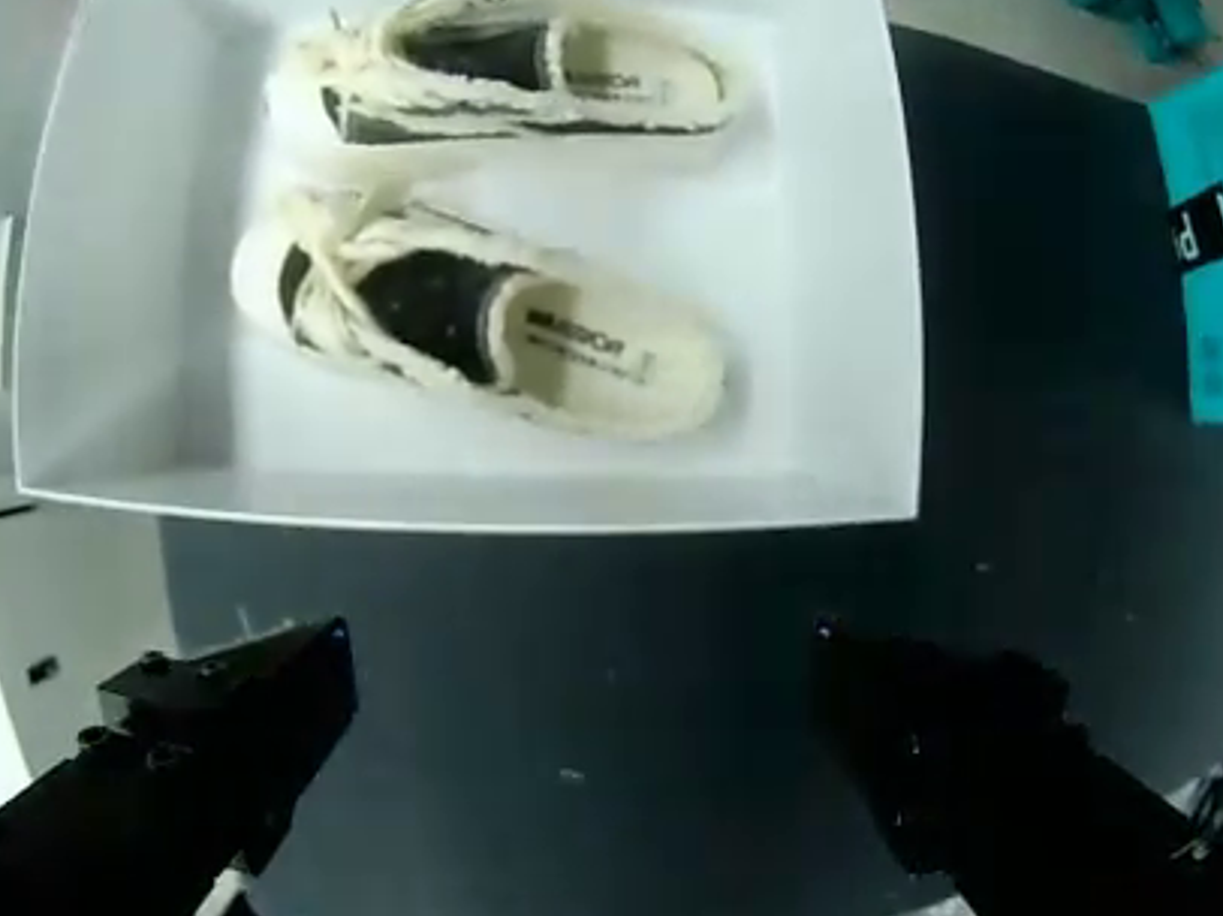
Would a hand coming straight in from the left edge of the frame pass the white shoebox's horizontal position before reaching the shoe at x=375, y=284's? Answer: yes
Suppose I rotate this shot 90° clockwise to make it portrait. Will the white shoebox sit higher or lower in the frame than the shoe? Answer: higher
